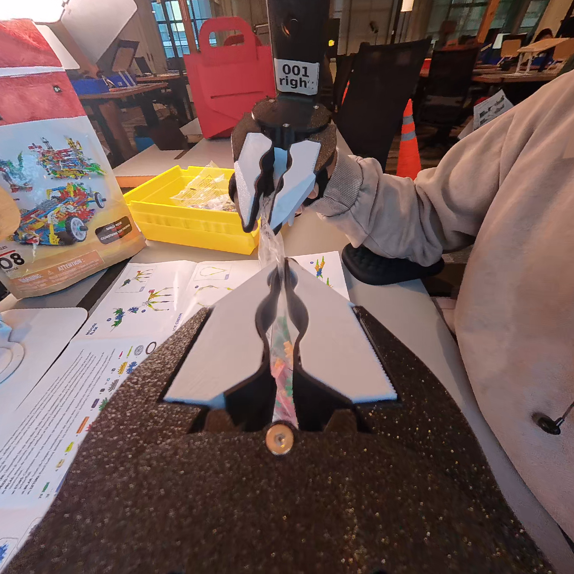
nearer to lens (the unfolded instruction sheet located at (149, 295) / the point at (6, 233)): the point at (6, 233)
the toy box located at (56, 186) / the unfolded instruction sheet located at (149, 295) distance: 9 inches
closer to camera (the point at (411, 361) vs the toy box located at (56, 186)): the point at (411, 361)
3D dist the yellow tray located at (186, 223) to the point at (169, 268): 4 inches
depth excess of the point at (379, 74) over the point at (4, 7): 24 inches
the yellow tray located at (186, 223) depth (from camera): 19 inches
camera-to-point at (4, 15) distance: 17 inches
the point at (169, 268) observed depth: 19 inches
